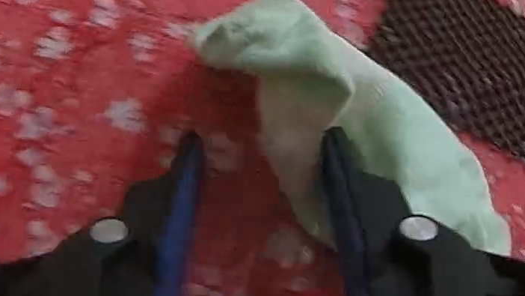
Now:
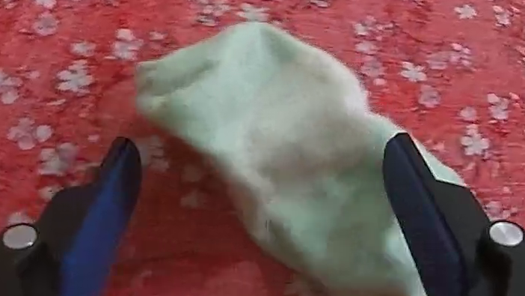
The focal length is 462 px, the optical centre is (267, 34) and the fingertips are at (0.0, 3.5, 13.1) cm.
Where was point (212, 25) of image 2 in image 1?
out of view
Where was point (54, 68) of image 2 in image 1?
[33, 36]
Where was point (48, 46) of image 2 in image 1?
[27, 14]
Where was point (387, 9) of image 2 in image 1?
out of view
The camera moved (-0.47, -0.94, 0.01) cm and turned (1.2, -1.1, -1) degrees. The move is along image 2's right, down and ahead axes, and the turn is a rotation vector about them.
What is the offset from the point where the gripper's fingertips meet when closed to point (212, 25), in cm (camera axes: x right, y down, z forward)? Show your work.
In image 1: out of view, so can't triangulate
Estimated depth ≈ 17.1 cm
Right of the camera = (x − centre x) × depth ÷ focal length = (212 − 267) × 17.1 ÷ 462 = -2.0 cm
Down from the camera = (y − centre y) × depth ÷ focal length = (25 − 34) × 17.1 ÷ 462 = -0.3 cm
Offset = (right, down, depth) − fingertips = (-2.0, -0.3, 17.1) − (0.0, 3.5, 13.1) = (-2.0, -3.8, 4.0) cm
Would closing now pinch that exact spot? no
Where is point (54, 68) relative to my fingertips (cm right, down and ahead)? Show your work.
In image 1: (33, 36)
Lens distortion: too large to triangulate
Estimated depth ≈ 14.7 cm
Right of the camera ≈ -7.4 cm
Down from the camera ≈ 1.2 cm
Offset = (right, down, depth) − fingertips = (-7.4, 1.2, 14.7) − (0.0, 3.5, 13.1) = (-7.4, -2.3, 1.6) cm
Would closing now pinch that exact spot? no
